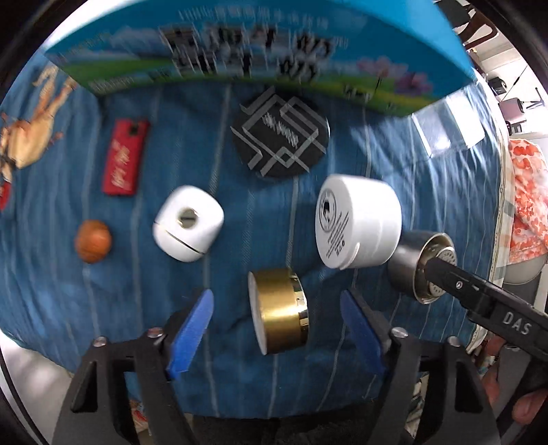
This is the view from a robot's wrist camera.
viewer distance to point x=231, y=70:
13 cm
distance from point x=297, y=84 to point x=176, y=87:
11 cm
camera depth of point x=287, y=251:
18 cm
